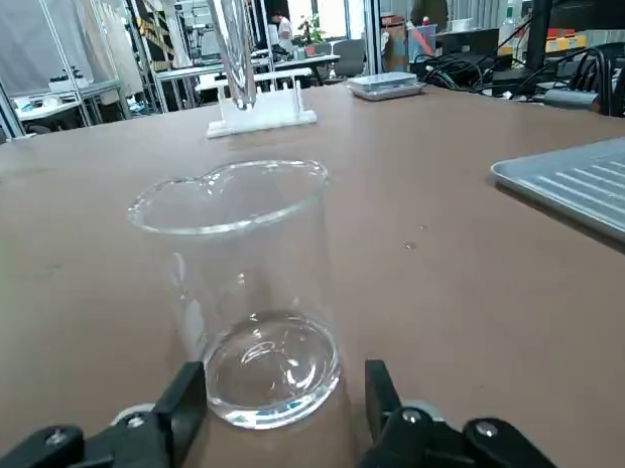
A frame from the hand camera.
What's the depth to pixel 576,20?
1) 3129 millimeters 2) 934 millimeters 3) 2091 millimeters 4) 1398 millimeters
2
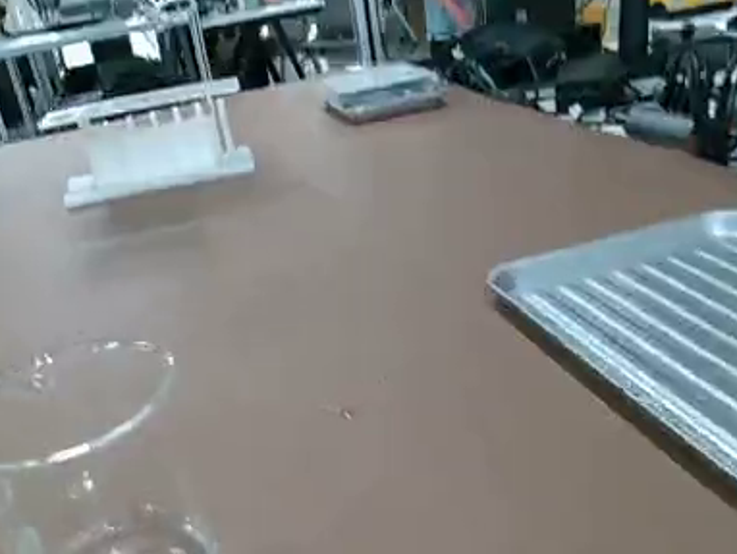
What's the depth to pixel 566,201?
1) 633 millimeters 2) 5430 millimeters 3) 2653 millimeters 4) 1296 millimeters
1
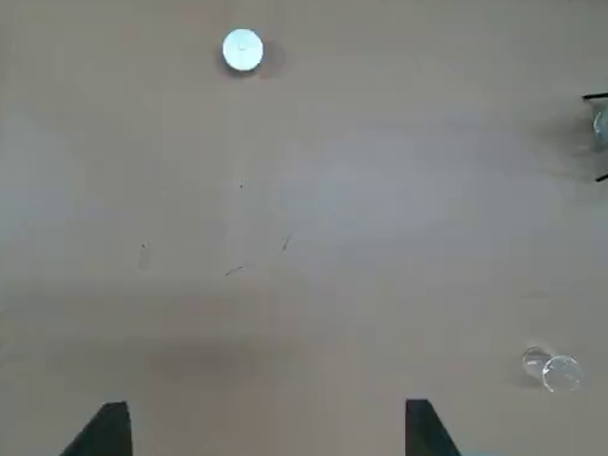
What's the depth to pixel 532,251?
1) 1339 millimeters 2) 2731 millimeters 3) 656 millimeters
3
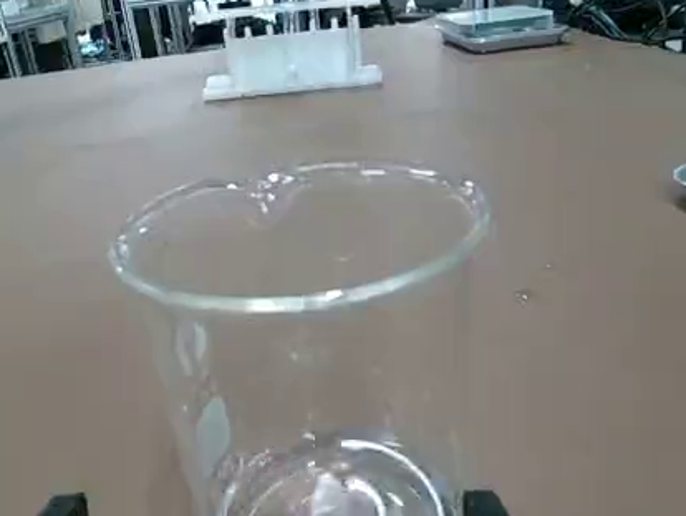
What's the depth to pixel 362,314?
1) 242 millimeters 2) 116 millimeters 3) 505 millimeters
1
